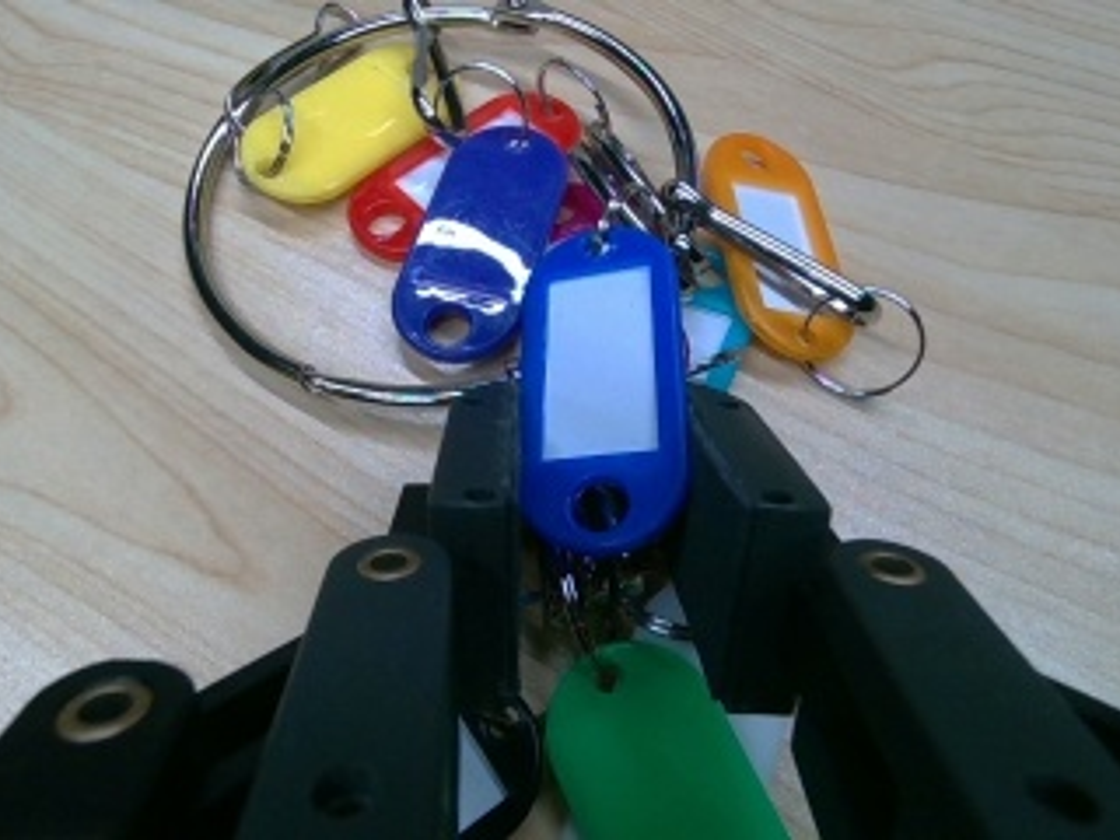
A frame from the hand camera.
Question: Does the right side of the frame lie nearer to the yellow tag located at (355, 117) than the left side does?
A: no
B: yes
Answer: A: no

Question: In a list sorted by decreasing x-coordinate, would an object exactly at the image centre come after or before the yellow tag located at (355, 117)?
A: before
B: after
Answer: A: before

